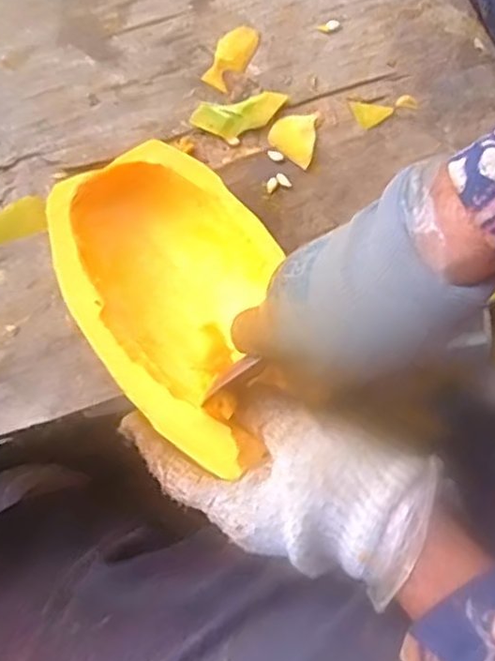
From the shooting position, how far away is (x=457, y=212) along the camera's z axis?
0.840 feet

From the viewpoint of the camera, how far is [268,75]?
45.0 centimetres

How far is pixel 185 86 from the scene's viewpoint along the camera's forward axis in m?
0.457

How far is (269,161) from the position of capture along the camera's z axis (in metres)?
0.446

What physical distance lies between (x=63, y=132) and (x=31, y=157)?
0.088ft

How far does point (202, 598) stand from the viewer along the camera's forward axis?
38.5 cm

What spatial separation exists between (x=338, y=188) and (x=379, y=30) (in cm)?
11.7

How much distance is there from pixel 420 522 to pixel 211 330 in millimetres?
147

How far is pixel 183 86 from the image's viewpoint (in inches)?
18.01

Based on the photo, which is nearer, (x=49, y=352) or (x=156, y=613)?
(x=156, y=613)

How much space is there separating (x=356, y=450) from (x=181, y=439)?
0.090 m

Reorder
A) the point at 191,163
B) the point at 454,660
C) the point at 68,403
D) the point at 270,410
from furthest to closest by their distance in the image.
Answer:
the point at 68,403 → the point at 191,163 → the point at 270,410 → the point at 454,660

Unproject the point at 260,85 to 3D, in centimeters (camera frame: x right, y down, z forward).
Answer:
(0.8, -16.8, 44.9)

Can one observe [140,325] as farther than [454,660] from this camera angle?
Yes

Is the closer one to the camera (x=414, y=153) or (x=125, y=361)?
(x=125, y=361)

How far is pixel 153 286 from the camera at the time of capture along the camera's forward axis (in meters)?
0.433

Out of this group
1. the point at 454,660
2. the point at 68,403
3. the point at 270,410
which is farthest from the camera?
the point at 68,403

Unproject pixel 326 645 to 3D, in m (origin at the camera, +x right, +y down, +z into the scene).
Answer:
(0.042, 0.154, 0.362)

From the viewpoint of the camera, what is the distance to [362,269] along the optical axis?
0.921ft

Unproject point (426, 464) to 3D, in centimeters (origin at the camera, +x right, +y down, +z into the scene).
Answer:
(8.9, 6.5, 33.9)

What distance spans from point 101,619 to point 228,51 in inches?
13.67

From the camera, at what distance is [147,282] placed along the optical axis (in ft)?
1.421

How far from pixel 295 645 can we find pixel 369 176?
27.1 centimetres
